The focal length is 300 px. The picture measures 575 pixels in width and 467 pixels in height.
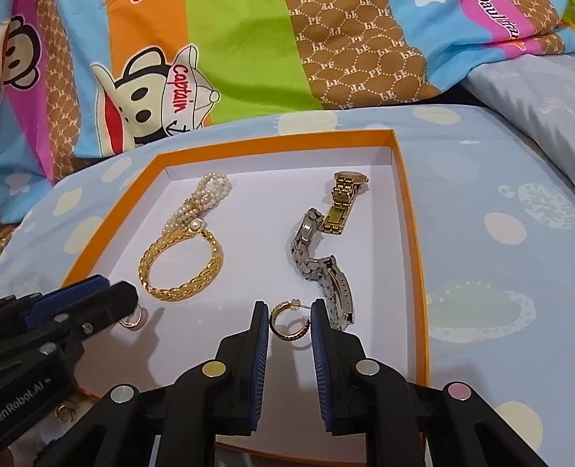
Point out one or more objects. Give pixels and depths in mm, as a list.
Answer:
- watch [327,270]: 154 mm

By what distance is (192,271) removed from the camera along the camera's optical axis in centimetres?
18.5

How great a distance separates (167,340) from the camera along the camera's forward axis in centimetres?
15.2

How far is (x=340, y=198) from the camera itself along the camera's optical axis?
0.632ft

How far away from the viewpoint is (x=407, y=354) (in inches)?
4.72

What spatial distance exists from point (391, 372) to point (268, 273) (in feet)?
0.359

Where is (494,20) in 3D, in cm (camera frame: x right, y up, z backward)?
(31.8, 33.1, -29.1)

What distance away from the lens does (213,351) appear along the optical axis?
0.143 metres

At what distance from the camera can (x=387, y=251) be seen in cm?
16.4

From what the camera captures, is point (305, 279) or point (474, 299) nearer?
point (474, 299)

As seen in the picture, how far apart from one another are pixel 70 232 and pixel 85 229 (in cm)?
2.9

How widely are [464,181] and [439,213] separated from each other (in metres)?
0.045

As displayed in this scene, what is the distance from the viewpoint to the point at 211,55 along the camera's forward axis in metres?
0.356

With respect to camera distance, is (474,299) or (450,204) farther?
(450,204)

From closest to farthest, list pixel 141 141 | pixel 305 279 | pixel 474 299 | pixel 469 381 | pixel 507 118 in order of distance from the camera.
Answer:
pixel 469 381 < pixel 474 299 < pixel 305 279 < pixel 507 118 < pixel 141 141

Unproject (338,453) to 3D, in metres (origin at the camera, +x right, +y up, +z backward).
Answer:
(0.021, -0.089, -0.097)

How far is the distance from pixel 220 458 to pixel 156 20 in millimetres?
515

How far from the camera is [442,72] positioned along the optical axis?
0.936 ft
